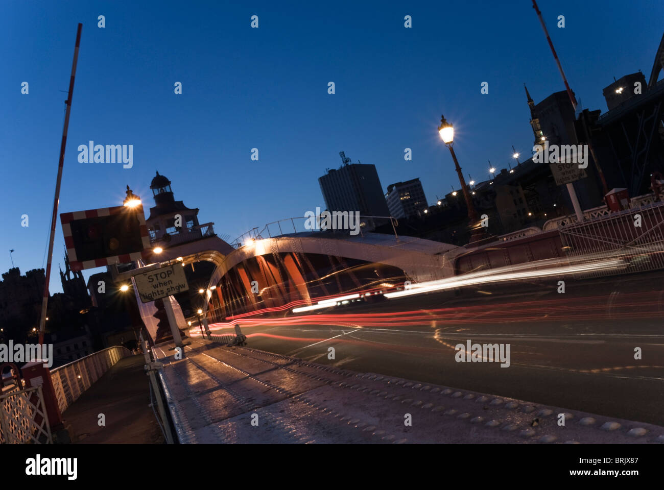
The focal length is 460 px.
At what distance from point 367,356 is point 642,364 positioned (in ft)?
20.3

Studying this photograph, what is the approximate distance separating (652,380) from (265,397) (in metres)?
5.09

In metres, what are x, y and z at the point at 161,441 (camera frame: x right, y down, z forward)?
(-3.18, 3.67, 8.48)

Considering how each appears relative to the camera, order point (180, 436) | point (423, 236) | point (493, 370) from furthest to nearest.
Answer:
point (423, 236), point (493, 370), point (180, 436)

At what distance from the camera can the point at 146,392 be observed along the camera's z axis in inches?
591

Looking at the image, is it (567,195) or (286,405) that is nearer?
(286,405)

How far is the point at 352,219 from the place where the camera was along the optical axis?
24.8 metres

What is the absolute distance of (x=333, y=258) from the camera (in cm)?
2641

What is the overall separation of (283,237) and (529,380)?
22358mm

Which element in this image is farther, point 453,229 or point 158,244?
point 453,229

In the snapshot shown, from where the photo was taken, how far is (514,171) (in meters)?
73.2

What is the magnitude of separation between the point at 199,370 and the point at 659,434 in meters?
10.5

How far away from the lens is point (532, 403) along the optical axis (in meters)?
3.92

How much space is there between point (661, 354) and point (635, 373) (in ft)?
3.24

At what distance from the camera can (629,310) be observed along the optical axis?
34.4ft

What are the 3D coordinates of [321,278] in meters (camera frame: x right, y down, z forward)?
(-0.60, 1.91, 25.97)

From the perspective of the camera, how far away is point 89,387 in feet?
71.0

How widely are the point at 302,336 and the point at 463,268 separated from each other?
795 centimetres

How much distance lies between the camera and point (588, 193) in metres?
51.1

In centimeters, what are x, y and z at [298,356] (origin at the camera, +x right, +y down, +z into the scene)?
(-104, 340, 1392)

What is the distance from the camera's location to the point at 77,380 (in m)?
19.5

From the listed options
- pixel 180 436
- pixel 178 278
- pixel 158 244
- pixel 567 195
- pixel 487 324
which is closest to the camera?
pixel 180 436
